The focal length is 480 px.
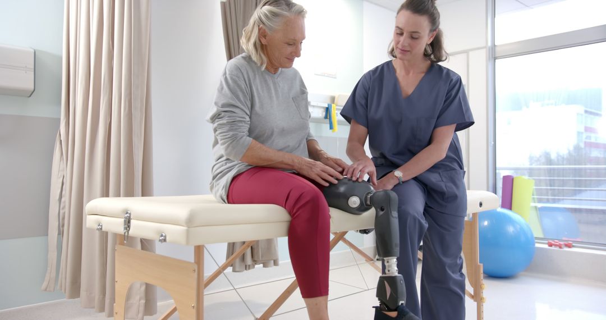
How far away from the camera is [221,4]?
289cm

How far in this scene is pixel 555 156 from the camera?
3959 mm

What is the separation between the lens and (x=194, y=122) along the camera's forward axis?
297 centimetres

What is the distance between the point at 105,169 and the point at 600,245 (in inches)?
141

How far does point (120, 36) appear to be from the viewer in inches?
88.8

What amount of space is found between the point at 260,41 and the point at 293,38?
4.5 inches

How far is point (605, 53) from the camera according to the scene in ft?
12.2

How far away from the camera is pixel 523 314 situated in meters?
2.61

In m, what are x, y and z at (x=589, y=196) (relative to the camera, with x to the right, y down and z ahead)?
(2.24, 0.29, 3.78)

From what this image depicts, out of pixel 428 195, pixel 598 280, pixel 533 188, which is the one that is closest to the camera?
pixel 428 195

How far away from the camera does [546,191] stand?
400 cm

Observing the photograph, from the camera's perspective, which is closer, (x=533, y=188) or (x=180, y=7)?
(x=180, y=7)

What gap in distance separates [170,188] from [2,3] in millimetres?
1248

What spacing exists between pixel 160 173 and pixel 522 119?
307cm

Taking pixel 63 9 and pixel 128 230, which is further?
pixel 63 9

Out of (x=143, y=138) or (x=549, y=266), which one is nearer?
(x=143, y=138)

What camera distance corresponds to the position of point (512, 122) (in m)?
4.22

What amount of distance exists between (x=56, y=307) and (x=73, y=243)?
404 millimetres

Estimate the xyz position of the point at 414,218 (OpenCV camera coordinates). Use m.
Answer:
(0.37, 0.20, 1.61)

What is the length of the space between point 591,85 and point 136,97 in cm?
342

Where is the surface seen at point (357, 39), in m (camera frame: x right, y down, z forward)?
(0.46, -1.04, 4.15)

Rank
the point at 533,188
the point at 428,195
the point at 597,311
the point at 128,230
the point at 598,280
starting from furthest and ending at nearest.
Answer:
the point at 533,188 > the point at 598,280 > the point at 597,311 > the point at 428,195 > the point at 128,230

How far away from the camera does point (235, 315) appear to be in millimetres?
2559
